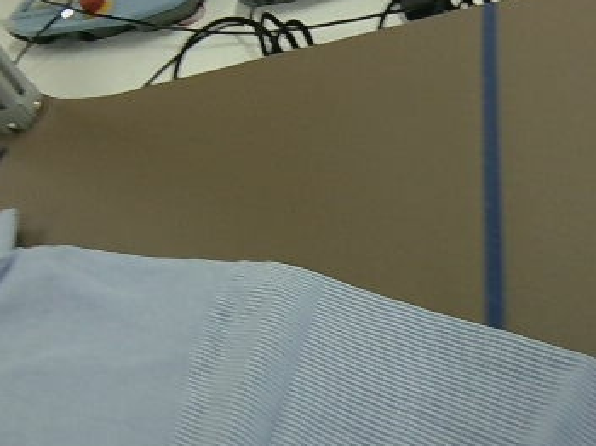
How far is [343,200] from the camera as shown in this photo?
1.516 ft

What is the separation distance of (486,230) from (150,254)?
213 millimetres

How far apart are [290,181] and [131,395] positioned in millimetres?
157

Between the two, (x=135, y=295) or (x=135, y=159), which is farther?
(x=135, y=159)

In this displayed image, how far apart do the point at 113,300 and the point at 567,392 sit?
0.275 meters

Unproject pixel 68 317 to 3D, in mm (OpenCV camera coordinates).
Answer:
(-136, 57, 490)

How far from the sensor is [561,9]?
0.499 metres

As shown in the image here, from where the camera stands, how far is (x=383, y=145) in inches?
18.90

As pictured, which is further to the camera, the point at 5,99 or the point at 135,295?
the point at 5,99

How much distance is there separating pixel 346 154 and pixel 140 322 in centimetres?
15.8

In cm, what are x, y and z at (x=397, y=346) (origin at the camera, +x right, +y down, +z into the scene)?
(4.8, 5.9, 37.7)

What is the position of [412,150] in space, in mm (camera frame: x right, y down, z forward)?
(69, -43, 466)

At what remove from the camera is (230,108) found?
57.5 cm

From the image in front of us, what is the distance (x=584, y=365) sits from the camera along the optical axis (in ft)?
1.080

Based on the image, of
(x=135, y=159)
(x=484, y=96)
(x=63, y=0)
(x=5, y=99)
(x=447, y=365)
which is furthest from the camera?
(x=63, y=0)

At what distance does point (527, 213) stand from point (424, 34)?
0.193m

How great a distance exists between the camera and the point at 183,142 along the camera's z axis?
0.569 m

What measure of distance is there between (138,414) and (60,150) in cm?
28.1

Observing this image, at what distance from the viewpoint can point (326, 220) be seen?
0.456 metres

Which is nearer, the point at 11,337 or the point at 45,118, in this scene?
the point at 11,337

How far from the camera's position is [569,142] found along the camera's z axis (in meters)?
0.419

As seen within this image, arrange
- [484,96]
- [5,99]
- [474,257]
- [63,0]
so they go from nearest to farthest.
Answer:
[474,257] → [484,96] → [5,99] → [63,0]

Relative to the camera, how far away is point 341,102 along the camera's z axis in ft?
1.725
